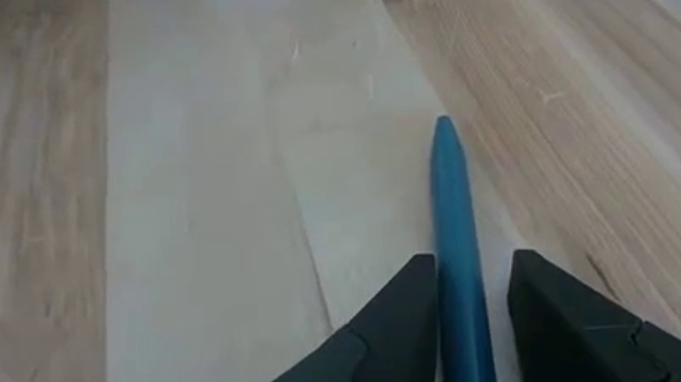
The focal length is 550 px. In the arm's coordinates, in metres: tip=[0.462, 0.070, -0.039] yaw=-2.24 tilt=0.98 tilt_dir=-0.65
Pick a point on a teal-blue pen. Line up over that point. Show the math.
Teal-blue pen: at (457, 270)
Going straight down, the gripper lands at: (477, 273)
Offset right in the image: about -0.005 m
Offset up in the image: about -0.013 m
Image right, in the arm's axes = (cos(yaw), sin(yaw)) = (cos(-2.24), sin(-2.24)) = (-0.620, -0.784)
Image up, in the arm's axes = (-sin(yaw), cos(yaw)) = (0.784, -0.620)
Move = offset right * image right + offset up * image up = -0.005 * (-0.620, -0.784) + (-0.013) * (0.784, -0.620) = (-0.007, 0.012) m
Target = tip + move = (0.462, 0.070) + (-0.007, 0.012) = (0.455, 0.082) m
Length of the move = sqrt((-0.007)^2 + 0.012^2) = 0.014 m
Already lined up (within 0.02 m)? 0.014 < 0.02, so yes
